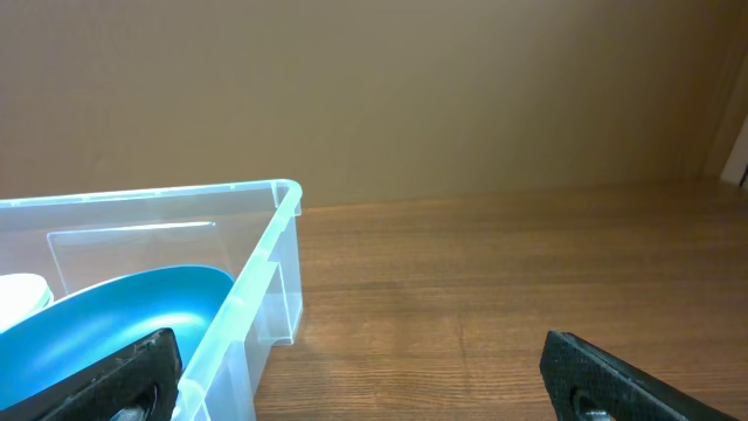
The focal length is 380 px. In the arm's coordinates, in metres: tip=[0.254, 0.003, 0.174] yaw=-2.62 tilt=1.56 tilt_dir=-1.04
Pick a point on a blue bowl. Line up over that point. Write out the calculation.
Blue bowl: at (102, 317)
Going straight down, the gripper lands: below the picture
Gap right in the picture ≈ -0.256 m
Gap up in the picture ≈ 0.190 m
Picture right, in the arm's axes = (cos(yaw), sin(yaw)) = (cos(-2.62), sin(-2.62)) = (-0.867, -0.498)
Picture up, in the arm's axes = (-sin(yaw), cos(yaw)) = (0.498, -0.867)
Move = gap right × picture right + gap up × picture up = -0.256 × (-0.867, -0.498) + 0.190 × (0.498, -0.867) = (0.317, -0.037) m
Goal = tip + move = (0.254, 0.003) + (0.317, -0.037) = (0.571, -0.034) m
Distance to move = √(0.317² + (-0.037)²) = 0.319 m
Lined up before moving (within 0.02 m)? 0.319 ≥ 0.02, so no
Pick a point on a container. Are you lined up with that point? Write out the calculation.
Container: at (78, 239)
Going straight down, the gripper lands: below the picture
Gap right in the picture ≈ -0.330 m
Gap up in the picture ≈ 0.279 m
Picture right, in the arm's axes = (cos(yaw), sin(yaw)) = (cos(-2.62), sin(-2.62)) = (-0.867, -0.498)
Picture up, in the arm's axes = (-sin(yaw), cos(yaw)) = (0.498, -0.867)
Move = gap right × picture right + gap up × picture up = -0.330 × (-0.867, -0.498) + 0.279 × (0.498, -0.867) = (0.425, -0.078) m
Goal = tip + move = (0.254, 0.003) + (0.425, -0.078) = (0.679, -0.075) m
Distance to move = √(0.425² + (-0.078)²) = 0.432 m
Lined up (within 0.02 m)? 0.432 ≥ 0.02, so no
